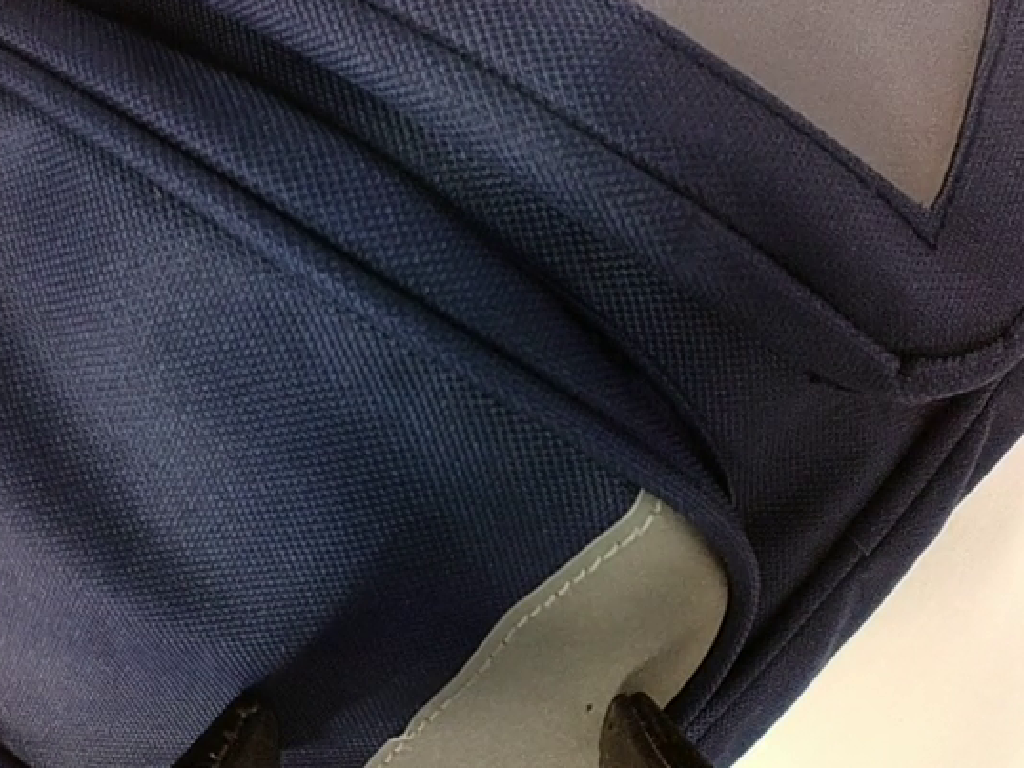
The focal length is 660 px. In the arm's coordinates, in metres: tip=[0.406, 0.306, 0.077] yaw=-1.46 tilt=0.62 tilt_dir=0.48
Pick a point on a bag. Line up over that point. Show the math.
Bag: at (368, 336)
Spot straight below the gripper: (461, 722)
Gap right in the picture ≈ -0.005 m
Gap up in the picture ≈ 0.057 m
Picture right, in the arm's axes = (cos(yaw), sin(yaw)) = (cos(-1.46), sin(-1.46)) = (0.111, -0.994)
Picture up, in the arm's axes = (-sin(yaw), cos(yaw)) = (0.994, 0.111)
Move = gap right × picture right + gap up × picture up = -0.005 × (0.111, -0.994) + 0.057 × (0.994, 0.111) = (0.056, 0.011) m
Target = tip + move = (0.406, 0.306) + (0.056, 0.011) = (0.462, 0.317) m
Distance to move = √(0.056² + 0.011²) = 0.057 m
Lined up already (within 0.02 m)? 0.057 ≥ 0.02, so no
